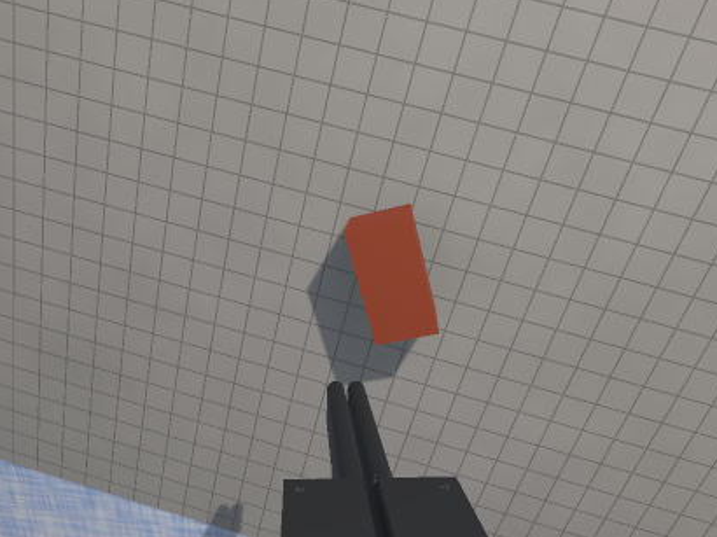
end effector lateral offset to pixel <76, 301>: left: 0.12 meters
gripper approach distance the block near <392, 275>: 0.04 meters
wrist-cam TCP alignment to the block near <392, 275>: right: 0.02 meters, up: 0.03 meters
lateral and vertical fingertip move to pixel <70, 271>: left: 0.12 meters, up: 0.02 meters
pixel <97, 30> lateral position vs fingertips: left: 0.09 meters
